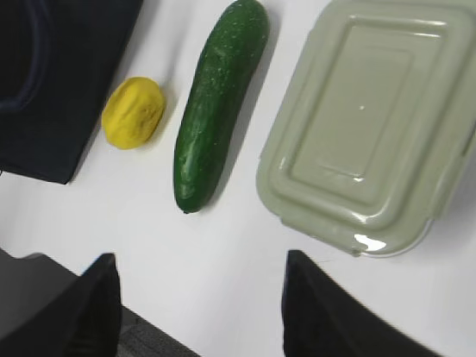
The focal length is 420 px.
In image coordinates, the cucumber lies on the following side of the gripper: right.
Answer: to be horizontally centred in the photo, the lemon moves right.
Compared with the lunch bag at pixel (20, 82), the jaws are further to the right in the image.
